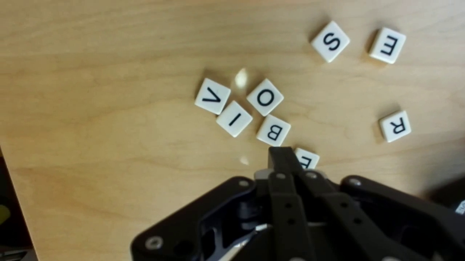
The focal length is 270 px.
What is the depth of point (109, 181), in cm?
18.6
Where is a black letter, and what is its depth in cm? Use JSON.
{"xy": [330, 34], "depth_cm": 16.8}
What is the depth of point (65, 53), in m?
0.16
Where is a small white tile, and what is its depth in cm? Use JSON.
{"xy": [213, 92], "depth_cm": 17.1}
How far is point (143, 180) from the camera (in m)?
0.19
